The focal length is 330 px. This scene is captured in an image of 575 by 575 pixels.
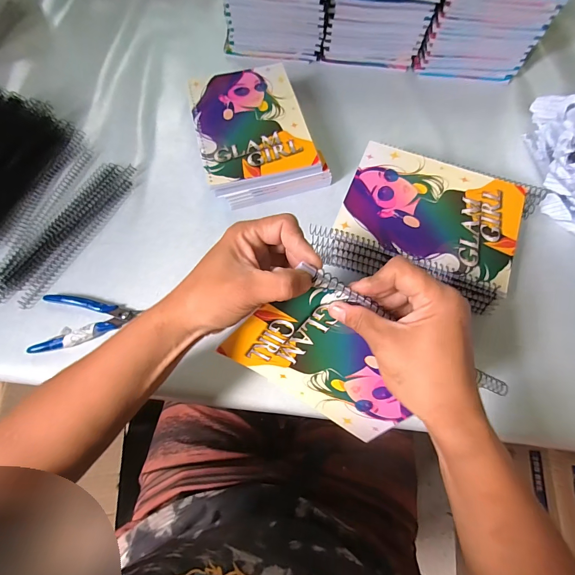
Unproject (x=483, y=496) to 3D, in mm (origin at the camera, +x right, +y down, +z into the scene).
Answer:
(122, 130, 208)

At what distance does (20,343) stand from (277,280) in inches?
14.46

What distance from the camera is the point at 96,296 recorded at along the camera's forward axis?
1.351 feet

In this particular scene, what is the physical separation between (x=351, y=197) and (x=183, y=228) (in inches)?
8.87

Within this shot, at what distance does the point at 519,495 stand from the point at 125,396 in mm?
280

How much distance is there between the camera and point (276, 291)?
0.213m

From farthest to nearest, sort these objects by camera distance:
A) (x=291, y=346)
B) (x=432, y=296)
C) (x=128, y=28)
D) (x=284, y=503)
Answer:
1. (x=128, y=28)
2. (x=284, y=503)
3. (x=291, y=346)
4. (x=432, y=296)

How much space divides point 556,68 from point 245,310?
695mm

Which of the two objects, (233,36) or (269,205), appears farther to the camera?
(233,36)

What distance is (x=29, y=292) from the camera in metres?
0.415

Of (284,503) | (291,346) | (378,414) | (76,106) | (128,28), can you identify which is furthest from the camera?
(128,28)

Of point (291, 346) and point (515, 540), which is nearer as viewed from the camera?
point (515, 540)

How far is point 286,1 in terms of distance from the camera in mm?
497

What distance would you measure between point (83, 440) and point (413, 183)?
0.418m

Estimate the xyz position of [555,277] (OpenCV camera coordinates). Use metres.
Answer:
(0.336, -0.012, 0.417)

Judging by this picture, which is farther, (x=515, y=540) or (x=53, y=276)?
(x=53, y=276)

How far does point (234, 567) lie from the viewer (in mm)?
252

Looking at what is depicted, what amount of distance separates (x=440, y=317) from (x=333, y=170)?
34.0 centimetres

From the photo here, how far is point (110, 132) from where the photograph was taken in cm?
52.1

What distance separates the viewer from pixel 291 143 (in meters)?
0.438

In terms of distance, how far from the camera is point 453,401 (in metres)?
0.199

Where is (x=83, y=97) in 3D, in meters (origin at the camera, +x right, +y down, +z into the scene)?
(-0.331, -0.307, 0.541)

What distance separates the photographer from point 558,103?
0.484m
